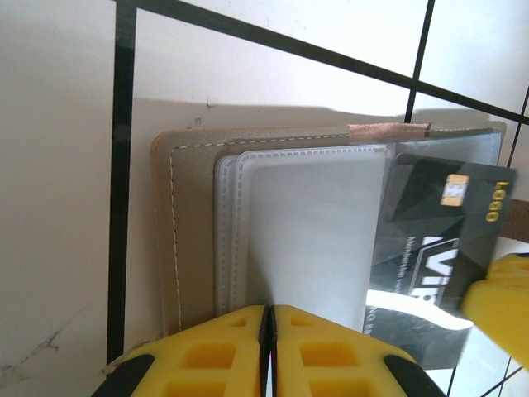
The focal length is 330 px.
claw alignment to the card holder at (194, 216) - left by 1.7cm, up by 3.5cm
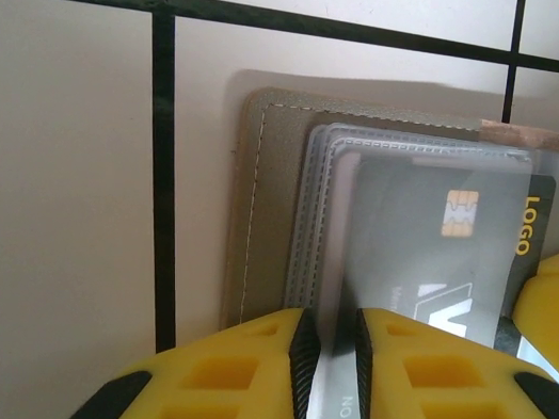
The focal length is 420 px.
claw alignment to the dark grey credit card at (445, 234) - right by 2.8cm, up by 1.3cm
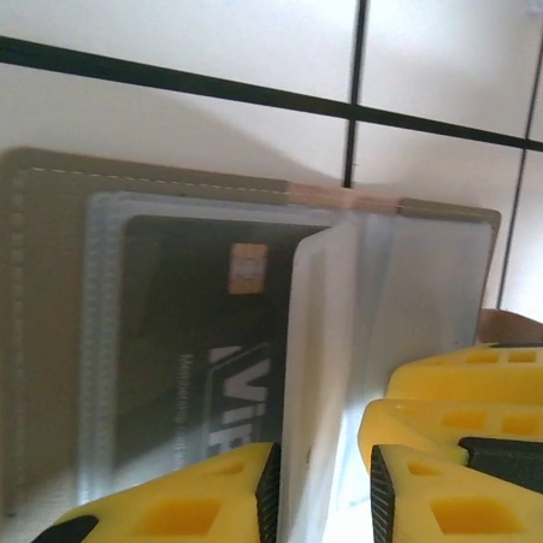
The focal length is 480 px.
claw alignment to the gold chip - left by 1.8cm, up by 3.0cm
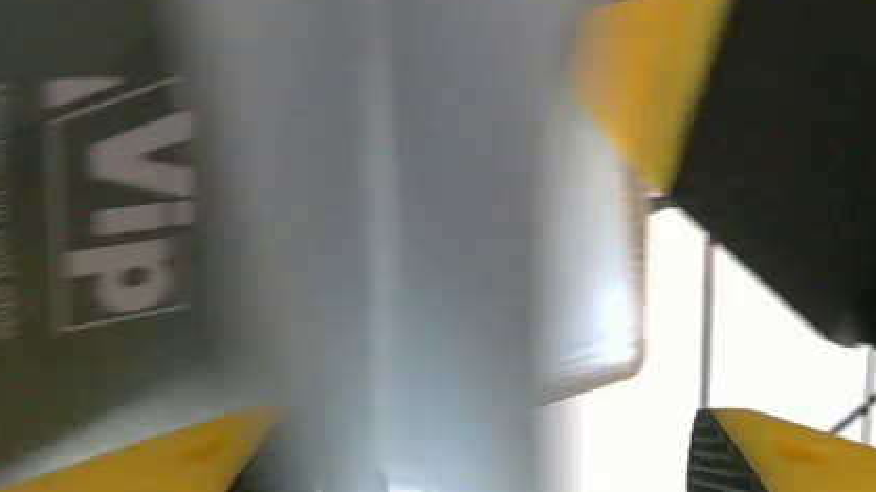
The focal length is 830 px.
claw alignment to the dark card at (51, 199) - left by 5.2cm, up by 2.4cm
